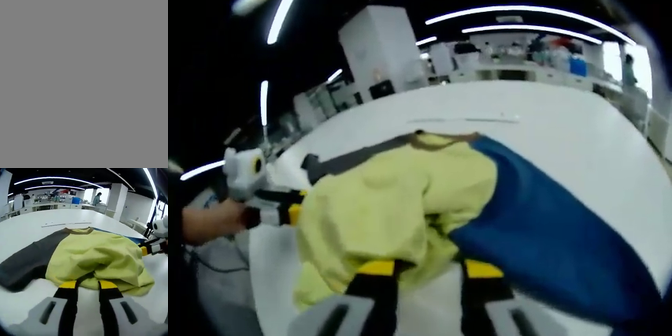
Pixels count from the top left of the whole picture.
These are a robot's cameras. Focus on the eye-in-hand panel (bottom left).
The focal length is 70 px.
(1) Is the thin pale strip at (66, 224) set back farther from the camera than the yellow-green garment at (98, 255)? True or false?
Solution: True
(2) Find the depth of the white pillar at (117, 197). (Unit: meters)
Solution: Approx. 2.995 meters
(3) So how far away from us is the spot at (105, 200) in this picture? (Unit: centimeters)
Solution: Approx. 414.4 centimeters
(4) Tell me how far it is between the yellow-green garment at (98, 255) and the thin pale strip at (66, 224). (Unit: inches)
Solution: Approx. 11.6 inches
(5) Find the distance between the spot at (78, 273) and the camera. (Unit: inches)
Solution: Approx. 4.8 inches
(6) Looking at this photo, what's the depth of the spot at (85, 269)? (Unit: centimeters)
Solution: Approx. 12.6 centimeters
